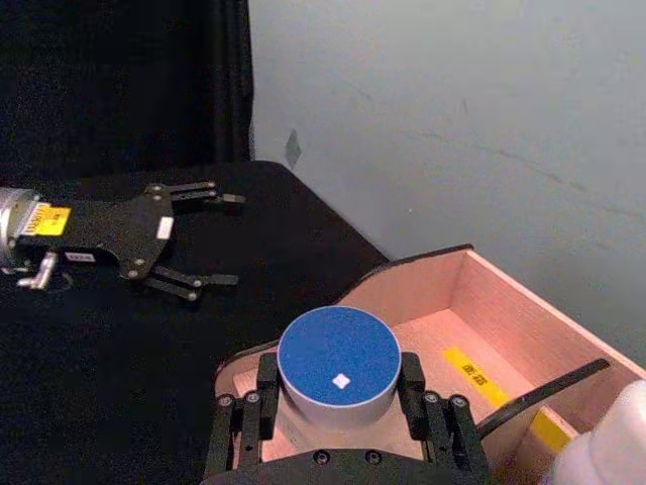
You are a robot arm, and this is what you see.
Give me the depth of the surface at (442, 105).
16.0 in
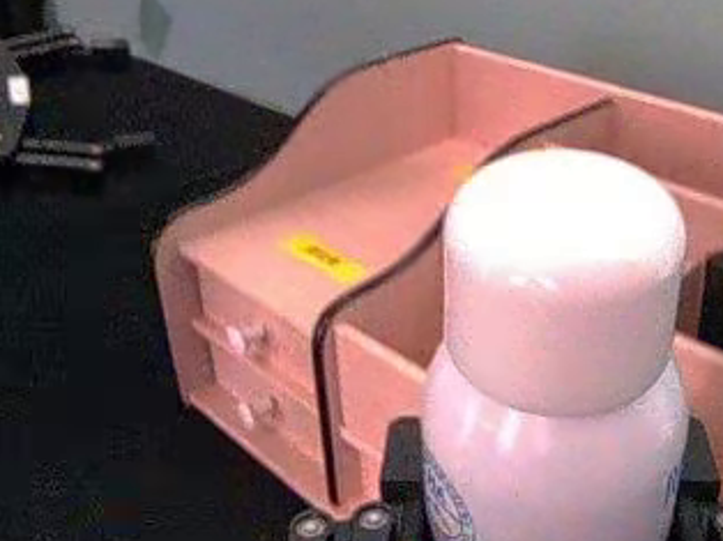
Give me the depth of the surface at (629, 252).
4.3 in
